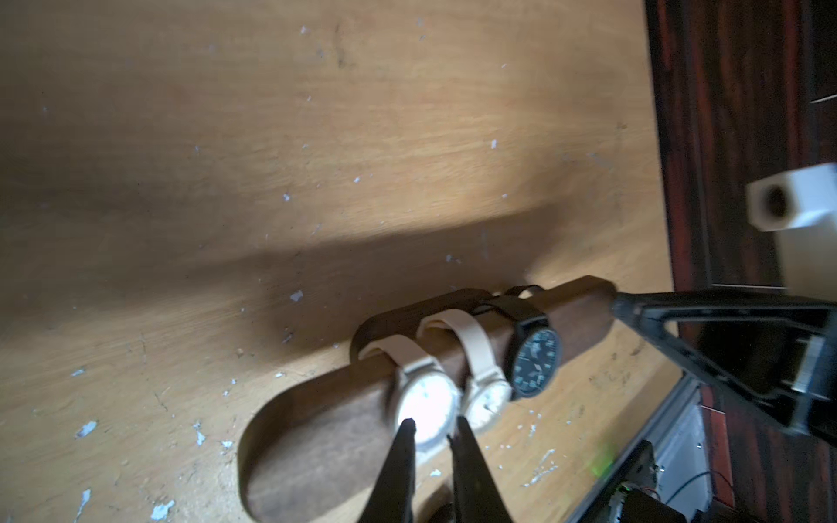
Operator: Coming at the dark-dial watch near (537, 362) from the side opposite the gripper: is that from the left or right in the image?
Robot: Right
Operator: Would a small rightward shift of the gripper, as seen by the wrist camera, take it toward or away from the dark-dial watch near (537, 362)?
Robot: Toward
